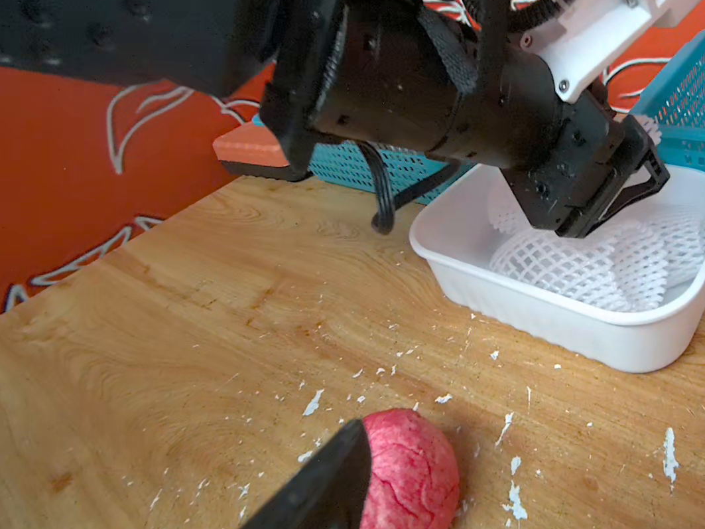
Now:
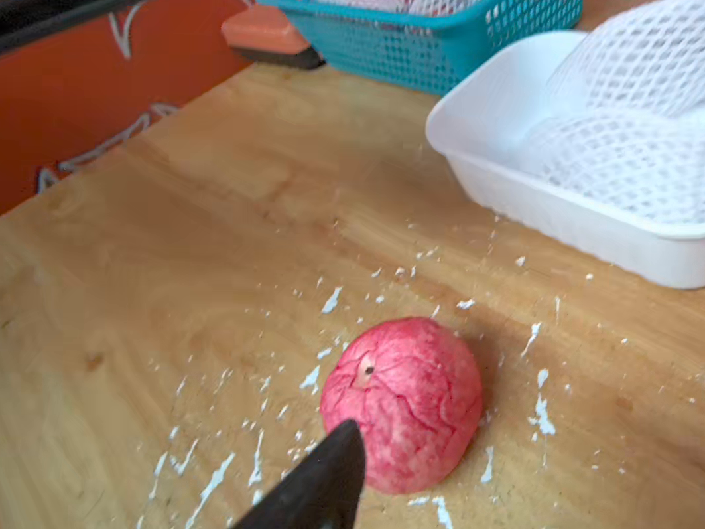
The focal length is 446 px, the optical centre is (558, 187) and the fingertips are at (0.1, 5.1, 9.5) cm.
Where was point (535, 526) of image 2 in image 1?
out of view
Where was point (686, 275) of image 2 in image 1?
[641, 359]
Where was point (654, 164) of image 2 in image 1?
[608, 260]
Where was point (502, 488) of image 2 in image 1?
out of view
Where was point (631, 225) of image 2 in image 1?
[591, 316]
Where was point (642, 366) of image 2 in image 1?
[606, 447]
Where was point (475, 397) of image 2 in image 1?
[453, 485]
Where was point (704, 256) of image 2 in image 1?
[656, 341]
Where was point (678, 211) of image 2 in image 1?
[630, 301]
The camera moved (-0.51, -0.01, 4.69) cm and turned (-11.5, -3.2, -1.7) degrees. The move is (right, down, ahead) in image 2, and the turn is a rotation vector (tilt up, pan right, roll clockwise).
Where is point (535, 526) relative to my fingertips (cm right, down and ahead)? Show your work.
Match in image 1: out of view, so can't triangulate
Estimated depth ≈ 20.0 cm
Right of the camera ≈ -1.0 cm
Down from the camera ≈ 14.2 cm
Offset = (right, down, depth) − fingertips = (-1.0, 14.2, 20.0) − (0.1, 5.1, 9.5) = (-1.1, 9.1, 10.5) cm
Would closing now pinch that exact spot? no
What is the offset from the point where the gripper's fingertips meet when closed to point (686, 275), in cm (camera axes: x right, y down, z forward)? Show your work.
Match in image 1: (641, 359)
Lens distortion: small
With the camera's turn undone = (641, 359) rotated by (11.5, 3.2, 1.7) degrees = (658, 266)
Parallax in x = 658 − 686 = -28 px
Pixels from centre = 658 − 558 = 100 px
Depth = (focal length × move right − pixels from centre × move ahead) ÷ parallax = (446 × (-0.51) − 100 × 4.69) ÷ (-28) = (-227.46 − 469) ÷ (-28) = -696.46 ÷ (-28) = 24.9 cm
Right of the camera ≈ 7.1 cm
Down from the camera ≈ 4.6 cm
Offset = (right, down, depth) − fingertips = (7.1, 4.6, 24.9) − (0.1, 5.1, 9.5) = (7.0, -0.5, 15.4) cm
Would closing now pinch that exact spot? no
